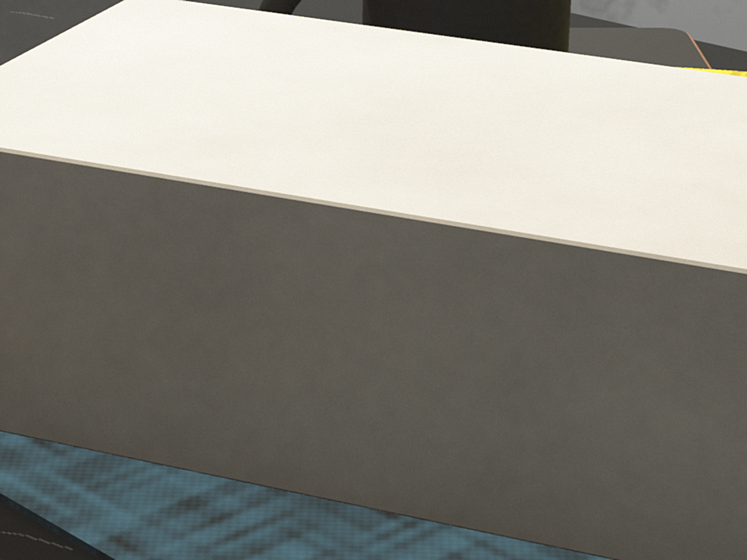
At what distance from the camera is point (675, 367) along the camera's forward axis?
1.772 ft

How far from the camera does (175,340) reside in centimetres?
58.9

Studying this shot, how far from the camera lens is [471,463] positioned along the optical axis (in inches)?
22.41

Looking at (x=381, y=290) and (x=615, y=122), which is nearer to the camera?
(x=381, y=290)

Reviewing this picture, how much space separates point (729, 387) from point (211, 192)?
0.130m

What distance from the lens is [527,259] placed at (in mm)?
545

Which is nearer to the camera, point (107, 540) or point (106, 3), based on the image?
point (107, 540)

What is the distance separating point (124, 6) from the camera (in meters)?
0.706

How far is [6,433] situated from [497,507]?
133 millimetres

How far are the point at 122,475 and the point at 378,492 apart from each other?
6.6cm

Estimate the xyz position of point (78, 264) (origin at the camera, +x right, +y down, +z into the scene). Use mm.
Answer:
(-72, -4, 592)

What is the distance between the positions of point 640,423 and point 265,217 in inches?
3.92

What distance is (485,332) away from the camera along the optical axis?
0.556 meters

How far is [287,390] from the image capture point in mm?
582

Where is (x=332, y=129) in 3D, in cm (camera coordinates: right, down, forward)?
(-1.0, -3.8, 60.7)

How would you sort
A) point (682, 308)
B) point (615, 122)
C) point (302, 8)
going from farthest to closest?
1. point (302, 8)
2. point (615, 122)
3. point (682, 308)

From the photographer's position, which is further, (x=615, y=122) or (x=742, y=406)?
(x=615, y=122)

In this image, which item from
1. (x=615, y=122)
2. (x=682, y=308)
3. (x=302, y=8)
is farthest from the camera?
(x=302, y=8)

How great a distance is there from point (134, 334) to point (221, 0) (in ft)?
1.413

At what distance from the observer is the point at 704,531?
552 mm

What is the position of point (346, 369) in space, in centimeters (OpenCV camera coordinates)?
(-0.6, 2.1, 57.3)

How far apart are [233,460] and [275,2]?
0.633ft

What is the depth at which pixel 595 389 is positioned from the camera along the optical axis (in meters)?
0.550
